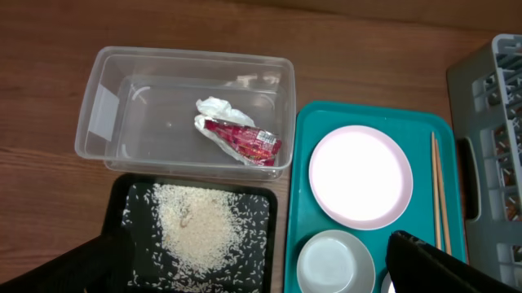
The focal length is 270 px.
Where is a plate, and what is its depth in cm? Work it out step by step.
Pixel: (360, 171)
Opposite edges: (322, 139), (399, 216)
Span in pixels = √((399 - 322)² + (216 - 139)²) = 109 px
Real span ≈ 18.7 cm
Distance from the camera = focal length × real span / span in pixels = 270 × 18.7 / 109 = 46.3 cm
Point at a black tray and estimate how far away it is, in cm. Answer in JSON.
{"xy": [131, 185], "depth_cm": 46.4}
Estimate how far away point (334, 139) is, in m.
0.487
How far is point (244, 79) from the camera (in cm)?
48.4
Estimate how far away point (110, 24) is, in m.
0.551
